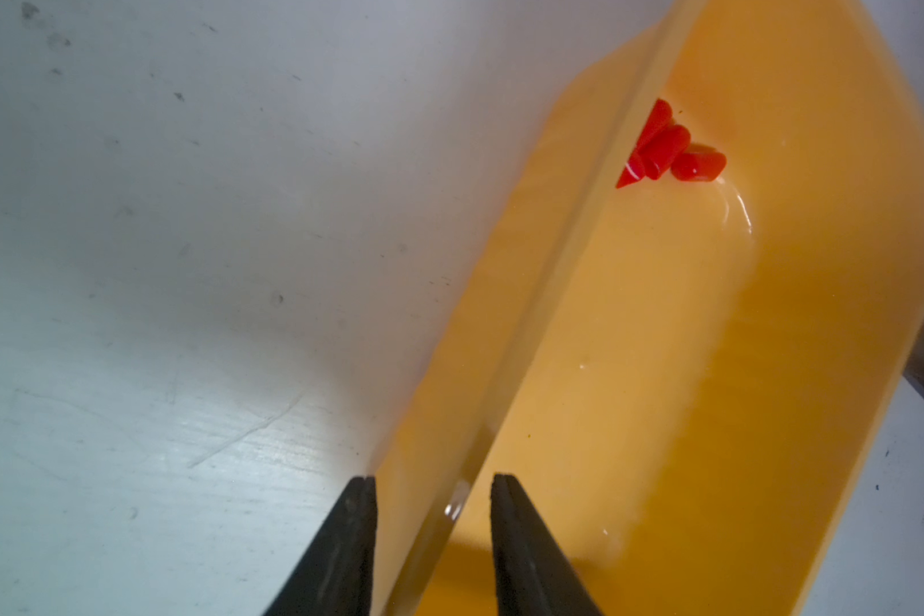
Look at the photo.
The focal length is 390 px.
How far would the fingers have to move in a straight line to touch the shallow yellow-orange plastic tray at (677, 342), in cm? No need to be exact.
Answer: 15
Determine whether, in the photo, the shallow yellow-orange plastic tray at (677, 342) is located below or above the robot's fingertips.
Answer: above
